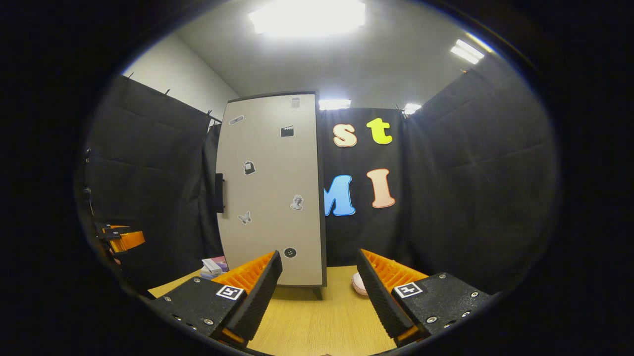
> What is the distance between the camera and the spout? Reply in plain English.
I can't spot any spout.
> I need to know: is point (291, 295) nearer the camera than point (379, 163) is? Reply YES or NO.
YES
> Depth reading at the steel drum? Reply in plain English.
I'd need a view that shows the steel drum, and this one doesn't.
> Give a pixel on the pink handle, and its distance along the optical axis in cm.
I can't find the pink handle in this picture.
